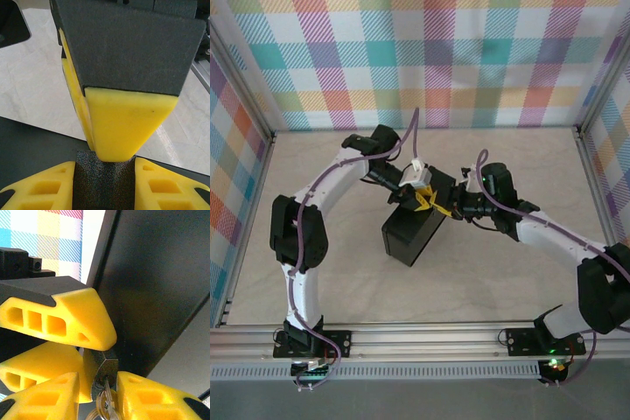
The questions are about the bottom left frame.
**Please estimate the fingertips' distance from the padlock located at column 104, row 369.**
Something like 11 mm.

